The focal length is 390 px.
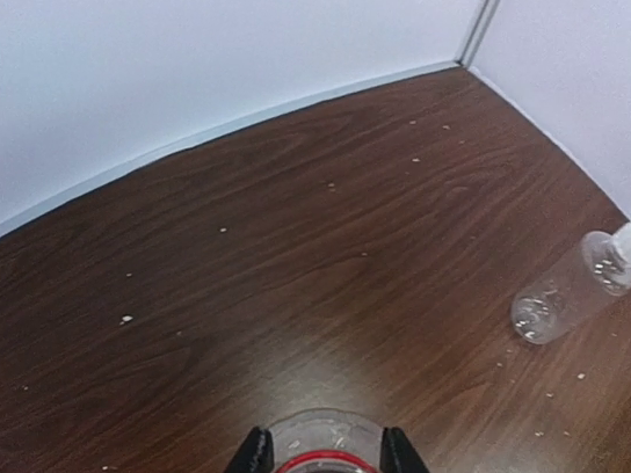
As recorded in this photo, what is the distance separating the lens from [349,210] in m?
0.454

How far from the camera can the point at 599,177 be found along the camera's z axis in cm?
60.8

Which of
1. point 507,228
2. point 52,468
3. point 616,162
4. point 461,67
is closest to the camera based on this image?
point 52,468

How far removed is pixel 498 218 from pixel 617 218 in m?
0.293

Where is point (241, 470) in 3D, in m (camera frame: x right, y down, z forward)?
(-0.016, 0.048, 0.070)

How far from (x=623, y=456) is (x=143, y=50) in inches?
28.50

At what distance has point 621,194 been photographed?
588 millimetres

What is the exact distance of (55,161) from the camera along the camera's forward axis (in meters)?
0.378

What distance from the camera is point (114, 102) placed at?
382mm

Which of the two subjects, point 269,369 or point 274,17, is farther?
point 274,17

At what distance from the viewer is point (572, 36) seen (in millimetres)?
548

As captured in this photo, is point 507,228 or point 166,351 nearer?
point 166,351

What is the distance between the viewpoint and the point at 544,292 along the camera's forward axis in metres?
0.350

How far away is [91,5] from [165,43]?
9.9cm

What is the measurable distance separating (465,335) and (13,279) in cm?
49.3

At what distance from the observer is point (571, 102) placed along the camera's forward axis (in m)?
0.611

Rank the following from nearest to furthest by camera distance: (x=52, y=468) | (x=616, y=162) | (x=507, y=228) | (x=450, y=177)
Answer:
(x=52, y=468) → (x=507, y=228) → (x=450, y=177) → (x=616, y=162)

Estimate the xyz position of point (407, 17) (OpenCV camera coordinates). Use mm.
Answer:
(153, -366, 572)

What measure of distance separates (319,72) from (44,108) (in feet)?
1.264

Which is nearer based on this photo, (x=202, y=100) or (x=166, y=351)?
(x=166, y=351)

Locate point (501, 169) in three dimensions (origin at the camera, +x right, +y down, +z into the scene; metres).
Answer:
(0.286, -0.104, 0.549)

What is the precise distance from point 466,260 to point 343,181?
0.178m

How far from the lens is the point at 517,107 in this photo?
2.328 feet
